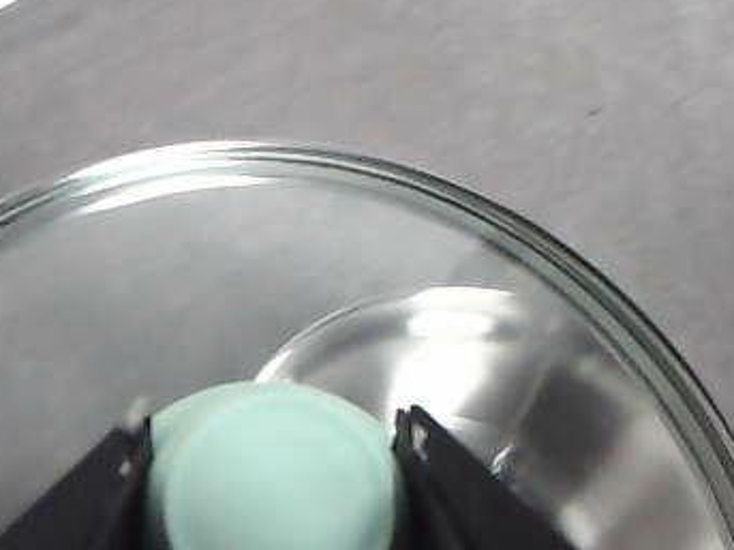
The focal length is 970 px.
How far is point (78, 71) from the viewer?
0.538 meters

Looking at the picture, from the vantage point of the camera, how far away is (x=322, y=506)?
10.4 centimetres

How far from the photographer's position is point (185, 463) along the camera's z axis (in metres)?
0.104

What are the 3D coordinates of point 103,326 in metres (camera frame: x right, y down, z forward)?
(-0.048, 0.009, 0.175)

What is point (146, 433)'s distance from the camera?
11.3cm

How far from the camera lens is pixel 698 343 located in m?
0.493

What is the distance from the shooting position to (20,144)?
50.7 centimetres

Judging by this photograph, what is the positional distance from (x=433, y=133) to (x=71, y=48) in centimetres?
21.6

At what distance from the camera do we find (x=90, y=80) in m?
0.536

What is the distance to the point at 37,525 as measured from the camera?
3.60 inches

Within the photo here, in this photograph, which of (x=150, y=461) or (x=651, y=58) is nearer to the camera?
(x=150, y=461)

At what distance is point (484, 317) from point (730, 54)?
1.615 feet

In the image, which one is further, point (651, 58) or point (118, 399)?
point (651, 58)

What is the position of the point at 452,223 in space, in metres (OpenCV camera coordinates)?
(0.016, -0.010, 0.182)

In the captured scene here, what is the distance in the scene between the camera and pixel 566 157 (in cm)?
54.7

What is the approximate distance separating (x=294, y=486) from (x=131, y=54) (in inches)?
19.18

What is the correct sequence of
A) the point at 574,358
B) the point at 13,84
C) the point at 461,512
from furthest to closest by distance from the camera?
the point at 13,84 > the point at 574,358 > the point at 461,512

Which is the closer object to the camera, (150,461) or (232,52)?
(150,461)

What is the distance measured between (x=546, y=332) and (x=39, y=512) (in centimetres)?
10.3

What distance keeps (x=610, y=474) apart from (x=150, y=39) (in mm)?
458

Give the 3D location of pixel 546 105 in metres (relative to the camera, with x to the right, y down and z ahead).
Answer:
(0.103, -0.098, 0.566)

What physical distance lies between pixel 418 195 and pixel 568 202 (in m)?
0.361

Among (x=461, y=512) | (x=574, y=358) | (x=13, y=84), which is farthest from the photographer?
(x=13, y=84)
